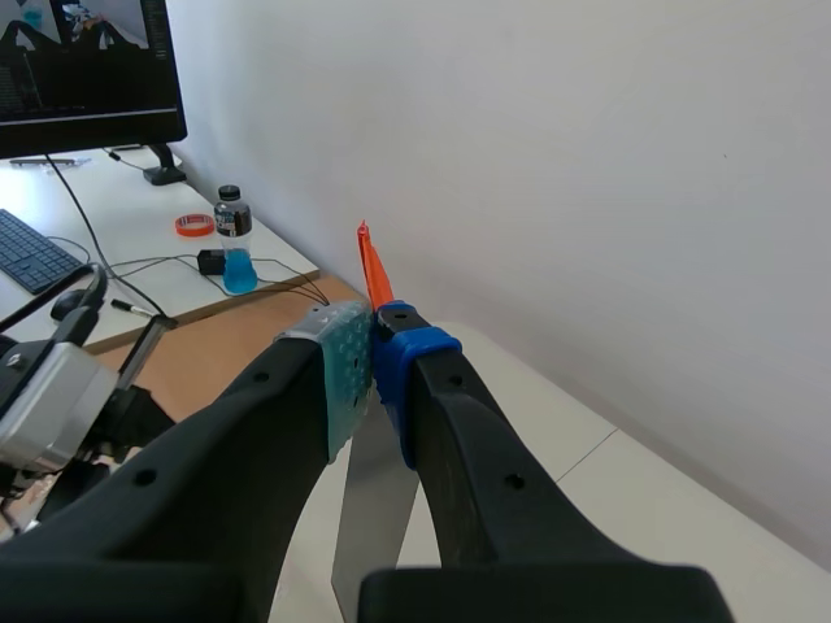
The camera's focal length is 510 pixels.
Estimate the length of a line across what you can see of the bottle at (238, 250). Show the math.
Physical span ≈ 22.5 cm
Endpoints: (229, 186), (244, 292)
Span in pixels = √((244 - 229)² + (292 - 186)²) = 107 px
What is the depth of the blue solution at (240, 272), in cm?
107.8
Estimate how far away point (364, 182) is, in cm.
99.3
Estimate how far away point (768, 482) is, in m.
0.607
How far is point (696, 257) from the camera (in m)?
0.585
